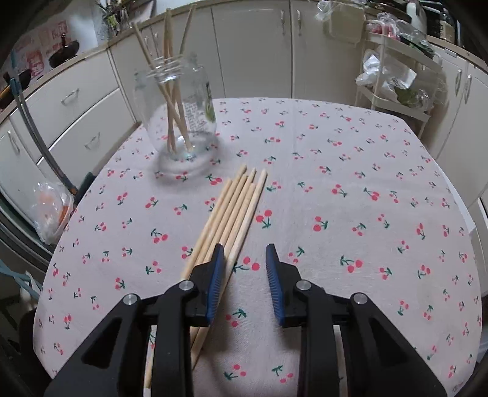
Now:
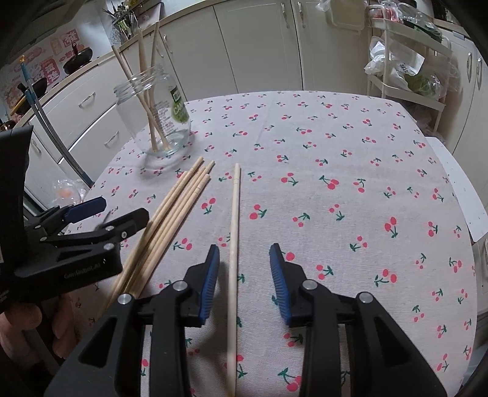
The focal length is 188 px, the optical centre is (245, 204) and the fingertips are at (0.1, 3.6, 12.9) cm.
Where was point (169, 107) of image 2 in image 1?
[203, 102]
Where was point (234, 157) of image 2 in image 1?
[274, 165]
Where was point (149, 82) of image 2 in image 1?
[176, 72]
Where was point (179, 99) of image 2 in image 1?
[210, 95]
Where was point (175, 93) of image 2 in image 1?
[209, 88]
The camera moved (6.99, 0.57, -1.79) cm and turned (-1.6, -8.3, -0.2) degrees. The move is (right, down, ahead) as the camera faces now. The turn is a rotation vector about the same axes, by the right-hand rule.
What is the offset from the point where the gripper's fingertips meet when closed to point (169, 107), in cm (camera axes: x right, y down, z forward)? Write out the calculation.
Match in image 1: (203, 102)
Lens distortion: too large to triangulate
Depth ≈ 18.6 cm
Right of the camera ≈ -8.9 cm
Down from the camera ≈ -11.3 cm
Offset = (right, down, depth) - fingertips = (-8.9, -11.3, 18.6) - (0.1, 3.6, 12.9) = (-9.0, -14.9, 5.7) cm
Is that point where the fingertips would close? no
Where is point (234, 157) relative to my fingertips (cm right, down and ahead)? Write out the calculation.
Match in image 1: (274, 165)
Lens distortion: small
Without the rotation = (274, 165) rotated by (1.6, 8.3, 0.2) degrees = (303, 158)
Disparity in x = 303 - 234 = 69 px
Pixels from centre = 303 - 245 = 58 px
Depth = (focal length × move right - pixels from centre × move ahead) / disparity = (188 × 6.99 - 58 × (-1.79)) / 69 = (1314.12 - (-103.82)) / 69 = 1417.94 / 69 = 20.5 cm
Right of the camera = (x - centre x) × depth / focal length = (234 - 245) × 20.5 / 188 = -1.2 cm
Down from the camera = (y - centre y) × depth / focal length = (157 - 204) × 20.5 / 188 = -5.1 cm
Offset = (right, down, depth) - fingertips = (-1.2, -5.1, 20.5) - (0.1, 3.6, 12.9) = (-1.3, -8.7, 7.6) cm
Is that point where the fingertips would close? no
